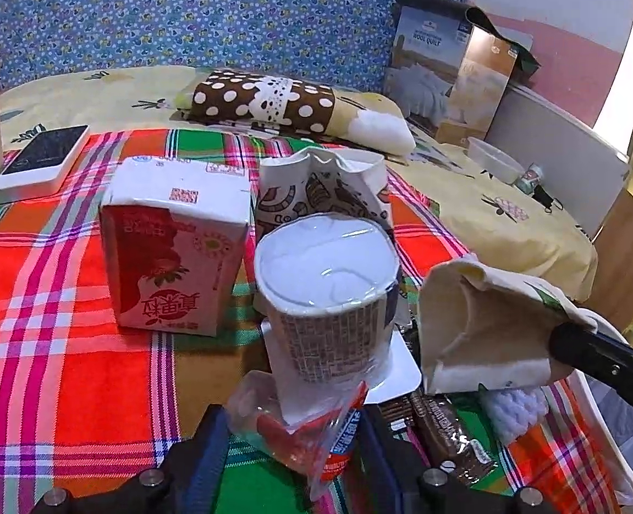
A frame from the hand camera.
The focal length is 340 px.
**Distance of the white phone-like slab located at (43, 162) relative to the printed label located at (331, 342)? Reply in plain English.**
About 0.292 m apart.

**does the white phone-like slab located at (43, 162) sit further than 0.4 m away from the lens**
no

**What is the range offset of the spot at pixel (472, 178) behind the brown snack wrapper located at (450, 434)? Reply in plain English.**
Something like 0.754 m.

